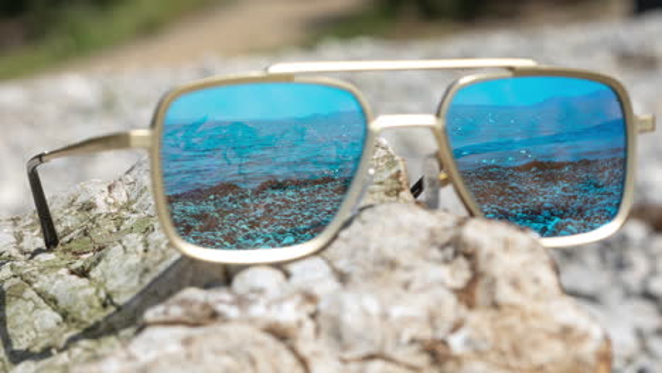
Estimate how far from the lens pixel (95,297) is. [inches] -> 10.4
Distance of the lens rim @ (258,252) from the lens in inches? -> 10.2
Please compute the straight-line distance between the mirrored blue lens @ (259,161) and the sunglasses nose bridge @ (403,122). [inches] -> 1.6
Depth estimate for the gold metal frame @ (368,151), please. [inches] -> 10.7
Measure the lens rim @ (258,252) to the gold metal frame @ (368,151), straight line. [inches] -> 1.7
From the camera, how far is the mirrored blue lens @ (259,161) in inches? -> 10.6
Calculate the distance from pixel (272,113) to the aviator sunglasses @ (326,147). [inches] -> 0.7
